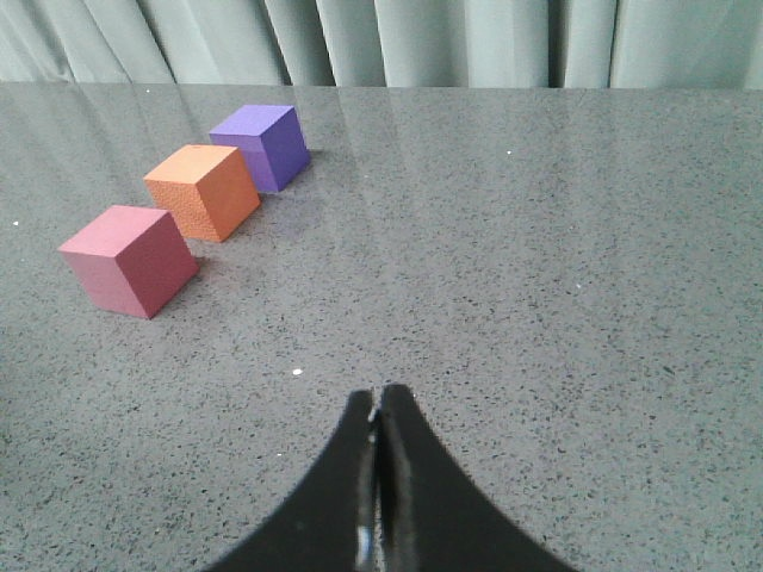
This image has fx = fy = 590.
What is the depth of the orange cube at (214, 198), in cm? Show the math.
Physical size ≈ 8.5 cm
Opposite edges: (176, 151), (237, 225)
Size in pixels = √((237 − 176)² + (225 − 151)²) = 96 px
Distance = focal length × physical size ÷ size in pixels = 590 × 8.5 ÷ 96 = 52.2 cm
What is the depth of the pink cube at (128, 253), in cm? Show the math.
Physical size ≈ 8.5 cm
Opposite edges: (102, 214), (163, 305)
Size in pixels = √((163 − 102)² + (305 − 214)²) = 110 px
Distance = focal length × physical size ÷ size in pixels = 590 × 8.5 ÷ 110 = 45.6 cm
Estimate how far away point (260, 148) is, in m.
0.531
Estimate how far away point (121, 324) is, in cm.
44.3
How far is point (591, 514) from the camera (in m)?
0.265
